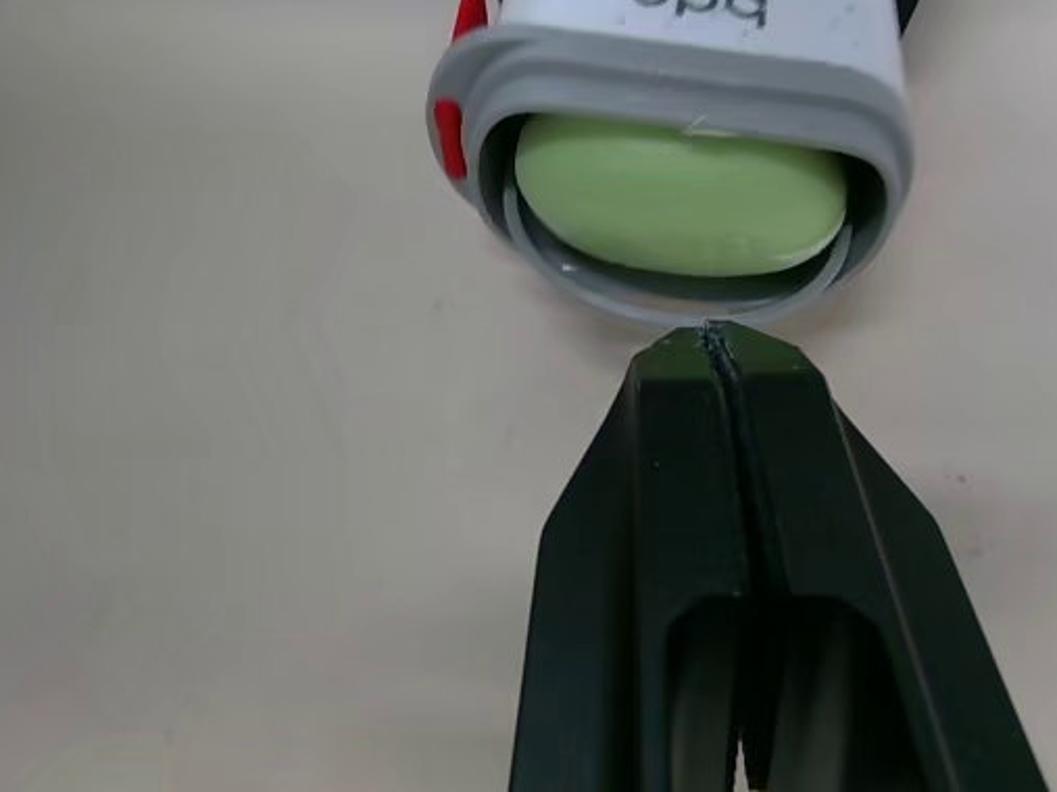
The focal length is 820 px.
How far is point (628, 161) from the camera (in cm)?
11.6
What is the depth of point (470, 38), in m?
0.115
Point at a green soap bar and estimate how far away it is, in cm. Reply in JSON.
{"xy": [636, 196], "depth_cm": 11.8}
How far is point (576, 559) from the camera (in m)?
0.062
